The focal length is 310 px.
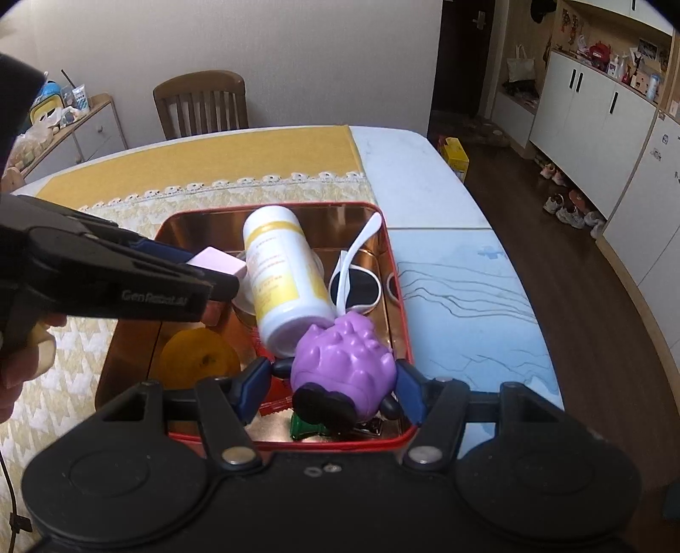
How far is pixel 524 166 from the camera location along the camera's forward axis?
6.455 ft

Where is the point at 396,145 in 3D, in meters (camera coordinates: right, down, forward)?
(0.099, -0.225, 0.450)

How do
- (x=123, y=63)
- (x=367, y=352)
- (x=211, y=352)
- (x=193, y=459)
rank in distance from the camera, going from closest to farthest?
(x=193, y=459), (x=367, y=352), (x=211, y=352), (x=123, y=63)

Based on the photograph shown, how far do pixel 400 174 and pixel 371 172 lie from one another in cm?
3.9

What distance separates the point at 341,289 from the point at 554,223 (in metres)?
1.923

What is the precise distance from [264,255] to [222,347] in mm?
61

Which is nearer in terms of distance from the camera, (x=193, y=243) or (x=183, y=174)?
(x=193, y=243)

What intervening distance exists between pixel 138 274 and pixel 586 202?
2.338 m

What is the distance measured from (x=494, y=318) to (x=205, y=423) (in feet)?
0.829

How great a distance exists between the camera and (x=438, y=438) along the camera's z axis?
2.44 inches

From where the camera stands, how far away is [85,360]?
21.9 cm

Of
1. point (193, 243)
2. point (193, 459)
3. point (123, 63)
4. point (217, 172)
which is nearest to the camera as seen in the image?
point (193, 459)

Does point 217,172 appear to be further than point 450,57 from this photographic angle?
No

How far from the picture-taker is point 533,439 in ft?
0.179

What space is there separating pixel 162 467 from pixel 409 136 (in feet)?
1.776

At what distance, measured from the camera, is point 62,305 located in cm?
7.7

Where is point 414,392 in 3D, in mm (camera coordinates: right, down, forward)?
(29, 36, 106)

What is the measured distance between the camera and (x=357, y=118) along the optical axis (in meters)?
1.116

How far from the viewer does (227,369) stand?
0.574 feet

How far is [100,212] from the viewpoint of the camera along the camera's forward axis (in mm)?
361

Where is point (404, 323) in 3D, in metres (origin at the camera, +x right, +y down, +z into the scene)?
(0.040, 0.018, 0.173)

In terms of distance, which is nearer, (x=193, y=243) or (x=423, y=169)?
(x=193, y=243)

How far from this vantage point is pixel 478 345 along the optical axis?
0.236m
